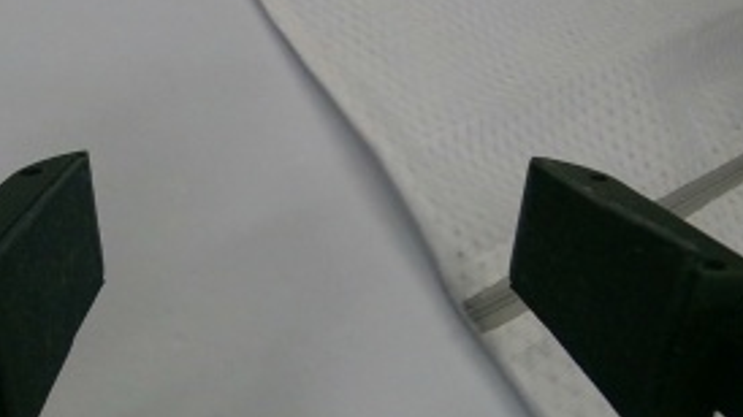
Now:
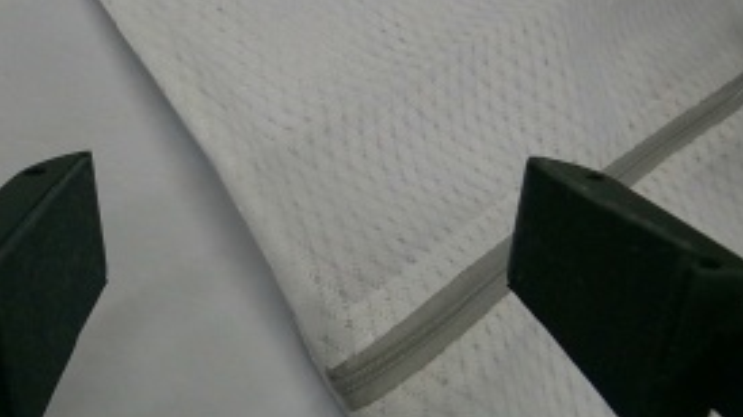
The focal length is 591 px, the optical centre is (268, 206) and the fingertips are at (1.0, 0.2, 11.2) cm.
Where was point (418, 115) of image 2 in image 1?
[527, 131]
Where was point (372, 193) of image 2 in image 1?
[493, 184]
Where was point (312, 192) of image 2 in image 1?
[447, 179]
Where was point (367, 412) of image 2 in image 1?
[495, 333]
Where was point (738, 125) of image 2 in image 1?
out of view
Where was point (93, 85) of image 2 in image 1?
[284, 96]
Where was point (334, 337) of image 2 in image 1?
[470, 274]
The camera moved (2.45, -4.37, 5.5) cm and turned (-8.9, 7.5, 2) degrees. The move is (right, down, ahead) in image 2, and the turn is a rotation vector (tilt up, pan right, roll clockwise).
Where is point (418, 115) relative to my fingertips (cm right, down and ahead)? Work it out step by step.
Same point in image 1: (527, 131)
Lens distortion: small
With the camera's turn undone = (527, 131) rotated by (8.9, -7.5, -2) degrees = (442, 33)
Parallax in y = 33 - 115 = -82 px
Pixels from centre = 33 - 206 = -173 px
Depth = (focal length * move down - pixels from centre * move ahead) / parallax = (591 * (-4.37) - (-173) * 5.5) / (-82) = (-2582.67 - (-951.5)) / (-82) = -1631.17 / (-82) = 19.9 cm
Right of the camera = (x - centre x) * depth / focal length = (418 - 268) * 19.9 / 591 = 5.1 cm
Down from the camera = (y - centre y) * depth / focal length = (115 - 206) * 19.9 / 591 = -3.1 cm
Offset = (right, down, depth) - fingertips = (5.1, -3.1, 19.9) - (1.0, 0.2, 11.2) = (4.1, -3.3, 8.7) cm
If I closed now, would that point be between the fingertips? no
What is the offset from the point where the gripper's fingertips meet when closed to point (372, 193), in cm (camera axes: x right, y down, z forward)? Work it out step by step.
Same point in image 1: (493, 184)
Lens distortion: small
With the camera's turn undone = (493, 184) rotated by (8.9, -7.5, -2) degrees = (409, 87)
Parallax in y = 87 - 193 = -106 px
Pixels from centre = 87 - 206 = -119 px
Depth = (focal length * move down - pixels from centre * move ahead) / parallax = (591 * (-4.37) - (-119) * 5.5) / (-106) = (-2582.67 - (-654.5)) / (-106) = -1928.17 / (-106) = 18.2 cm
Right of the camera = (x - centre x) * depth / focal length = (372 - 268) * 18.2 / 591 = 3.2 cm
Down from the camera = (y - centre y) * depth / focal length = (193 - 206) * 18.2 / 591 = -0.4 cm
Offset = (right, down, depth) - fingertips = (3.2, -0.4, 18.2) - (1.0, 0.2, 11.2) = (2.2, -0.6, 7.0) cm
If I closed now, would that point be between the fingertips? no
